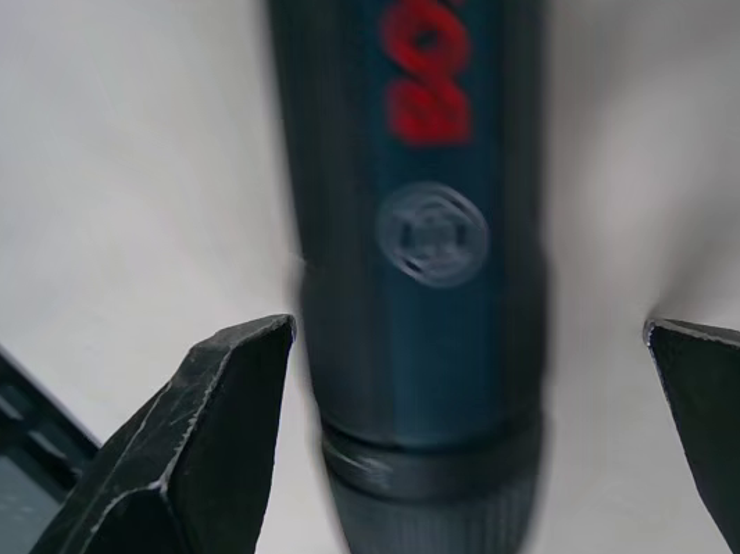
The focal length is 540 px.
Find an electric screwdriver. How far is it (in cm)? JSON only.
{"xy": [407, 42], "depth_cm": 6.1}
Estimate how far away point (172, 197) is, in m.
0.091
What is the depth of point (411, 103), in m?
0.064
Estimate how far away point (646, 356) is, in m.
0.096
